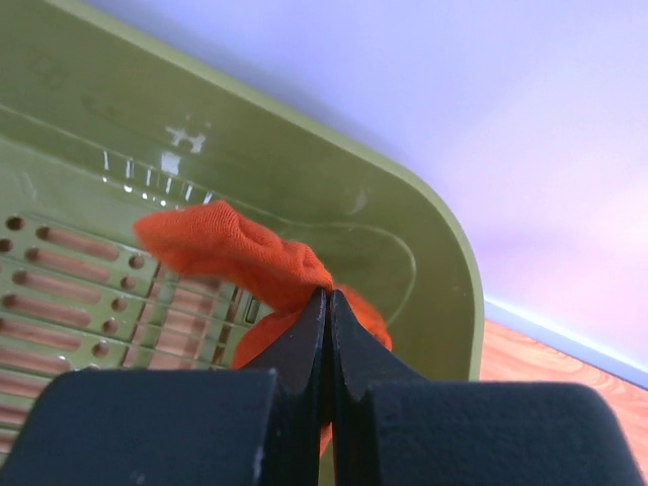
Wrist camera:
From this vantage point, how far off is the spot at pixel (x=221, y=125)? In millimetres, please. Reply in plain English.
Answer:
Close to 206 mm.
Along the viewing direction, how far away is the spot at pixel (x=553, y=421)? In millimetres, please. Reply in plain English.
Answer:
It's roughly 31 mm from the lens.
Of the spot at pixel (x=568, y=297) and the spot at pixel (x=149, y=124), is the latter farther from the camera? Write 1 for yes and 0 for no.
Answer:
0
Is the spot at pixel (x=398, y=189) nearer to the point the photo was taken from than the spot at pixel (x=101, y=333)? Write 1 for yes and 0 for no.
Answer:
1
